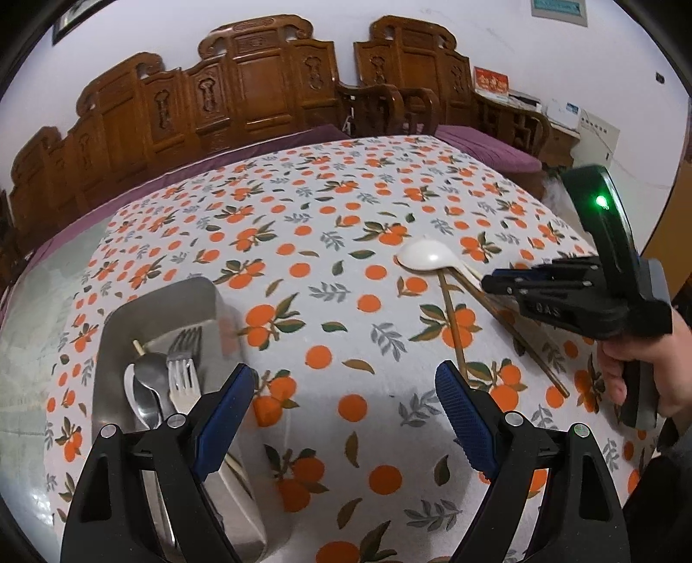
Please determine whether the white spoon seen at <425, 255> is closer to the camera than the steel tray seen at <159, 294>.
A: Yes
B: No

B

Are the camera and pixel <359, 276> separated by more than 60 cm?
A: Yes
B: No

B

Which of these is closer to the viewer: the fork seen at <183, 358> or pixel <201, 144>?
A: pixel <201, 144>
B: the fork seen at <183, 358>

B

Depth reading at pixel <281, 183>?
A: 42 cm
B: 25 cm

A

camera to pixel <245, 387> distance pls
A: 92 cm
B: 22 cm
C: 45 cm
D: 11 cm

D

